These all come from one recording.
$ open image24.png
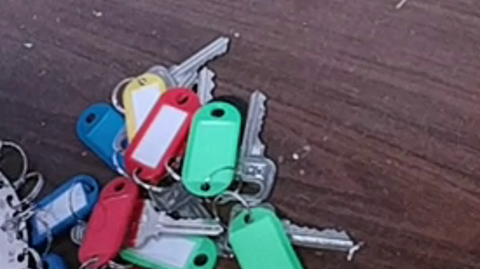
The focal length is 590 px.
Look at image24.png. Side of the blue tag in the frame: left.
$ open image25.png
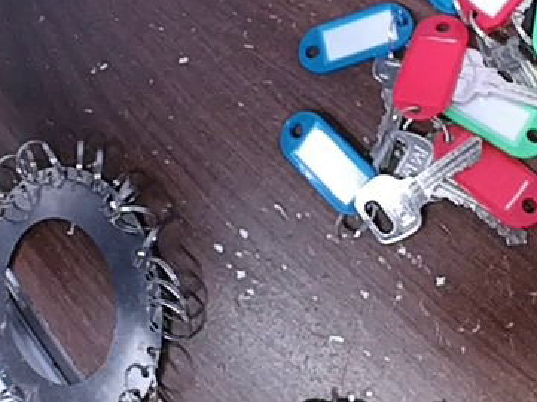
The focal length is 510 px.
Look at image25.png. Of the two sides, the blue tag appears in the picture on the right.
